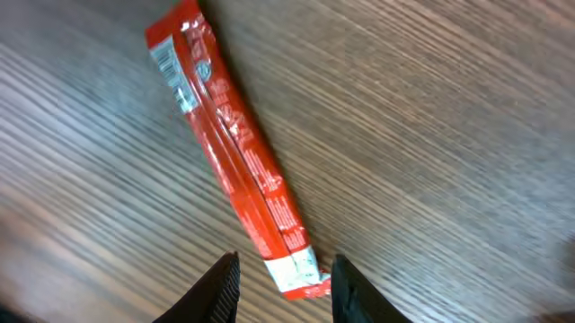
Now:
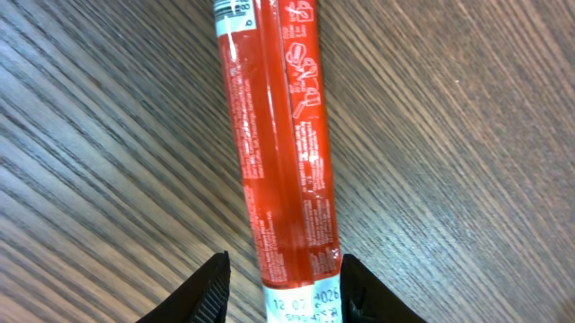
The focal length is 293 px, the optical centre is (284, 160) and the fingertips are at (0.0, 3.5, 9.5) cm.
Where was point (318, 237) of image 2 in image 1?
[285, 223]
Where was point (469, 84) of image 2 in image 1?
[388, 81]
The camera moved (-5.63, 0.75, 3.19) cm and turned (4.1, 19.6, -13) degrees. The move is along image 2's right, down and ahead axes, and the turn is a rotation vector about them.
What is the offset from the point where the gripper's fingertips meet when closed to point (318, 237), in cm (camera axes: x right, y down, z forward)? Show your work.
In image 1: (285, 223)
Lens distortion: small
Corrected for the turn = (285, 223) rotated by (-4.1, -19.6, 13) degrees = (162, 237)
Parallax in x = 162 - 318 = -156 px
Pixels from centre = 162 - 284 = -122 px
Depth = (focal length · move right - pixels from centre · move ahead) / parallax = (293 · (-5.63) - (-122) · 3.19) / (-156) = (-1649.59 - (-389.18)) / (-156) = -1260.41 / (-156) = 8.1 cm
Right of the camera = (x - centre x) · depth / focal length = (318 - 284) · 8.1 / 293 = 0.9 cm
Down from the camera = (y - centre y) · depth / focal length = (237 - 160) · 8.1 / 293 = 2.1 cm
Offset = (right, down, depth) - fingertips = (0.9, 2.1, 8.1) - (0.0, 3.5, 9.5) = (0.9, -1.4, -1.4) cm
Between the fingers? no
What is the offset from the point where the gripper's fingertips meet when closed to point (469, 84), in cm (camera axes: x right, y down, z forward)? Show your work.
In image 1: (388, 81)
Lens distortion: small
Corrected for the turn = (388, 81) rotated by (-4.1, -19.6, 13) degrees = (295, 120)
Parallax in x = 295 - 469 = -174 px
Pixels from centre = 295 - 284 = 11 px
Depth = (focal length · move right - pixels from centre · move ahead) / parallax = (293 · (-5.63) - 11 · 3.19) / (-174) = (-1649.59 - 35.09) / (-174) = -1684.68 / (-174) = 9.7 cm
Right of the camera = (x - centre x) · depth / focal length = (469 - 284) · 9.7 / 293 = 6.1 cm
Down from the camera = (y - centre y) · depth / focal length = (84 - 160) · 9.7 / 293 = -2.5 cm
Offset = (right, down, depth) - fingertips = (6.1, -2.5, 9.7) - (0.0, 3.5, 9.5) = (6.1, -6.0, 0.2) cm
Between the fingers? no
